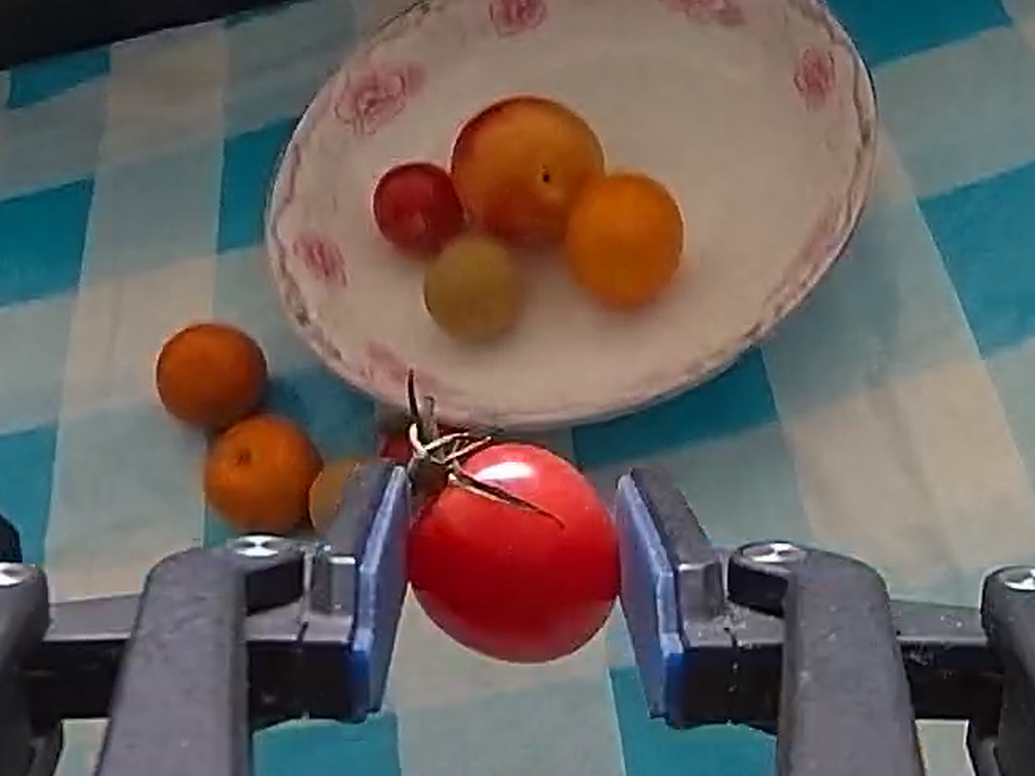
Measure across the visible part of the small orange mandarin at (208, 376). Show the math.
Actual span ≈ 3.5 cm
Edges: (159, 401), (262, 350)
Span in the image = √((262 - 159)² + (401 - 350)²) = 115 px
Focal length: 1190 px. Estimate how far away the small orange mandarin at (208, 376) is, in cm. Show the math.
Depth = focal length · actual span / span in the image = 1190 · 3.5 / 115 = 36.2 cm
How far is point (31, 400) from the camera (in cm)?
37.9
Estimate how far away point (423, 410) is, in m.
0.297
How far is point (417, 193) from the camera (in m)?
0.351
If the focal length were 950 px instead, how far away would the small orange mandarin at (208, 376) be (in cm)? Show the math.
Depth = focal length · actual span / span in the image = 950 · 3.5 / 115 = 28.9 cm
